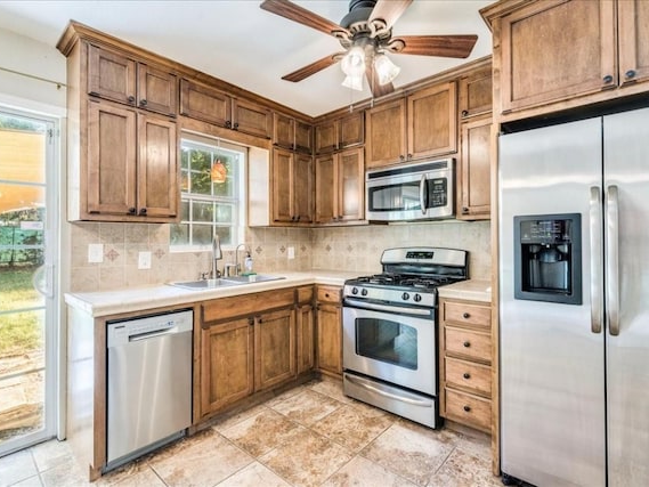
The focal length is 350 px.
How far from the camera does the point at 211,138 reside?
303 centimetres

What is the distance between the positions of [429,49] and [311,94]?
1304 millimetres

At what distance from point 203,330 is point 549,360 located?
77.2 inches

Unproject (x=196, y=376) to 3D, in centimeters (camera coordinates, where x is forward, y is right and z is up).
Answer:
(225, -82, -86)

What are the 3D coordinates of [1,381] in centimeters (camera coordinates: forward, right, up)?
(213, -194, -83)

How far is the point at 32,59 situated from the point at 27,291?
4.66ft

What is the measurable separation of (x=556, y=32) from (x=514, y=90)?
0.92 ft

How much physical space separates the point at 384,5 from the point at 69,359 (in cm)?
267

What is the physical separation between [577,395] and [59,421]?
295 centimetres

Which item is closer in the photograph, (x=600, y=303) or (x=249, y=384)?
(x=600, y=303)

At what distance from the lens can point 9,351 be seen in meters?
2.16

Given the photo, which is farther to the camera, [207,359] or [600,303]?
[207,359]

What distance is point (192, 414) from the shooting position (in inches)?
87.9

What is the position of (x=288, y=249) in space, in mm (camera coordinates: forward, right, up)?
(3727, -387, -61)

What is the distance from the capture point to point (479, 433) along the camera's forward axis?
221 cm

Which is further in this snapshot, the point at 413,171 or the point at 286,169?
the point at 286,169

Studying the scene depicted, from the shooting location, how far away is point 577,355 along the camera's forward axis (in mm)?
1561

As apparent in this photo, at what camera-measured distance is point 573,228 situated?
1564mm

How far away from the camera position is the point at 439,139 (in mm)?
2692

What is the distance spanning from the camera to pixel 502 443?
180 cm

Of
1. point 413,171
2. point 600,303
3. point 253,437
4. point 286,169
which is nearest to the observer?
point 600,303

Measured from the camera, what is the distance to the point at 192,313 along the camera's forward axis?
222 centimetres

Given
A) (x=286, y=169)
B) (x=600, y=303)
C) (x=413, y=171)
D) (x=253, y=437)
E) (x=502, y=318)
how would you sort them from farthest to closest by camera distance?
(x=286, y=169) > (x=413, y=171) > (x=253, y=437) > (x=502, y=318) > (x=600, y=303)
